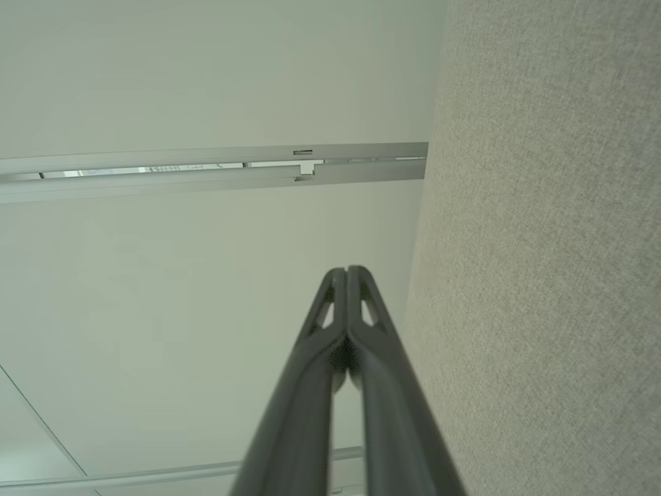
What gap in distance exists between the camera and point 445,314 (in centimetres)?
34.3

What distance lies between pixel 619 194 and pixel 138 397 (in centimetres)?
104.8

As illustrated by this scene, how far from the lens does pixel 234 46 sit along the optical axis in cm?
55.8

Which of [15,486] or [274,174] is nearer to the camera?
[274,174]

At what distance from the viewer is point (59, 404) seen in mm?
898

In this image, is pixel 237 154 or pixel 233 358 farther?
pixel 233 358

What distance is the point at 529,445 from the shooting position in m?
0.22

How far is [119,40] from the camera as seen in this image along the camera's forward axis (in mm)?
531

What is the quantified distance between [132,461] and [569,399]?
1231 millimetres

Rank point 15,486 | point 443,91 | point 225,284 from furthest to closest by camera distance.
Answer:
point 15,486, point 225,284, point 443,91

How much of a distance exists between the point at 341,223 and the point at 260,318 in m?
0.29

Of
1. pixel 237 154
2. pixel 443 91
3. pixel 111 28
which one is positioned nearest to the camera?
pixel 443 91

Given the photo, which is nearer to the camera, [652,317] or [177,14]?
[652,317]

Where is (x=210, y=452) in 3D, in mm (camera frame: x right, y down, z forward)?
(-346, 593, 1091)

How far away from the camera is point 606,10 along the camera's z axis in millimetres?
151

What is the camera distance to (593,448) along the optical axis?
172 millimetres

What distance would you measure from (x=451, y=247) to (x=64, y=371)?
0.92 metres

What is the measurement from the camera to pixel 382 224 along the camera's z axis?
2.488 feet

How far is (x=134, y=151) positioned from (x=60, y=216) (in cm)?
18.3

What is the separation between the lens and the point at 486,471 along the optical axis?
0.28m

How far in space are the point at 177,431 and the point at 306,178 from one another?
2.608ft

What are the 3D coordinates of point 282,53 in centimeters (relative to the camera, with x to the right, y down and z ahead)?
(-7.3, -29.6, 57.3)

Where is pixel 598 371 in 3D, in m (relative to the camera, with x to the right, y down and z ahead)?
(0.121, 0.056, 0.167)
